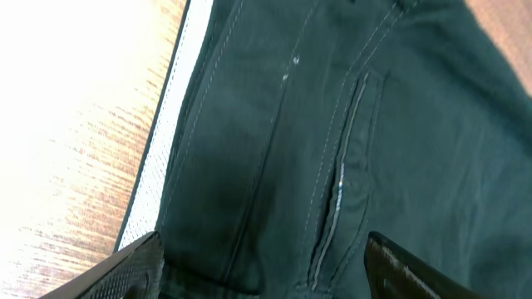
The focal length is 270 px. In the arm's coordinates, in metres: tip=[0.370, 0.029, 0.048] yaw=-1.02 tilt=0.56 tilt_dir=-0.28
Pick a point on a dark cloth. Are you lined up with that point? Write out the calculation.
Dark cloth: at (353, 133)
Spot straight below the gripper: (222, 205)
Error right in the image ≈ 0.085 m
Error up in the image ≈ 0.038 m
Image right, in the arm's axes = (cos(yaw), sin(yaw)) = (cos(-1.02), sin(-1.02)) = (0.523, -0.852)
Image up, in the arm's axes = (-sin(yaw), cos(yaw)) = (0.852, 0.523)
Move = error right × image right + error up × image up = 0.085 × (0.523, -0.852) + 0.038 × (0.852, 0.523) = (0.077, -0.053) m
Goal = tip + move = (0.370, 0.029) + (0.077, -0.053) = (0.447, -0.024) m
Length of the move = √(0.077² + (-0.053)²) = 0.093 m
Lined up (within 0.02 m)? 0.093 ≥ 0.02, so no
